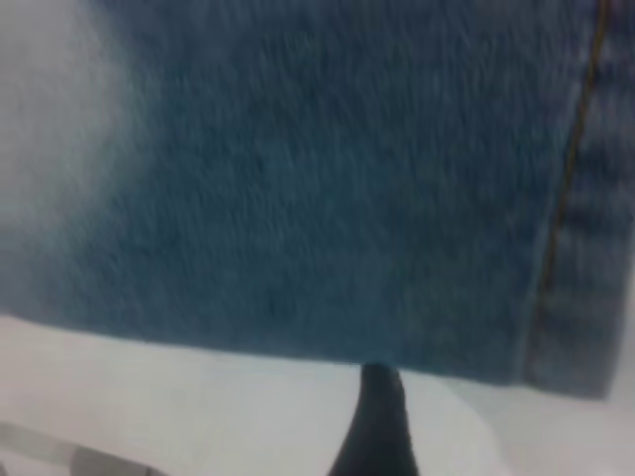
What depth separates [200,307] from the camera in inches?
7.00

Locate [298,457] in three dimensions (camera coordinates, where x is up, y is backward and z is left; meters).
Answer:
(-0.069, -0.196, 0.005)

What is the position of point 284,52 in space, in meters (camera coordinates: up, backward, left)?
(0.042, -0.133, 0.006)

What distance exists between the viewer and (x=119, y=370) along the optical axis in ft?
0.725

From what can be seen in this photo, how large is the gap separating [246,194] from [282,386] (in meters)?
0.068

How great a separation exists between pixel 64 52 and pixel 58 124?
0.79 inches

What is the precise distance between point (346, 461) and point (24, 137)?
13.7cm

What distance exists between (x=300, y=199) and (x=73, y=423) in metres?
0.158

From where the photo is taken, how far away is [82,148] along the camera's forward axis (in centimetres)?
16.6

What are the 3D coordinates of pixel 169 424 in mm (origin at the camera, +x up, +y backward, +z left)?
(-65, -218, 51)

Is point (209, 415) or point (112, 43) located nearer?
point (112, 43)

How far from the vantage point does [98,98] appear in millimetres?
158

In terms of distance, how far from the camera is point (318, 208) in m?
0.147

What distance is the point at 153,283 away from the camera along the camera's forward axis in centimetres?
18.0

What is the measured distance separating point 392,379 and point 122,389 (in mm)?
140

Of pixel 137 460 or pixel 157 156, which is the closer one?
pixel 157 156

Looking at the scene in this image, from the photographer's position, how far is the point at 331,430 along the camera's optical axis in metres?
0.187

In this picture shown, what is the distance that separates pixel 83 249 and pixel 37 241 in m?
0.018

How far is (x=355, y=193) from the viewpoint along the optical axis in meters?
0.141

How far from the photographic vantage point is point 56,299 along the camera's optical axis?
0.655ft
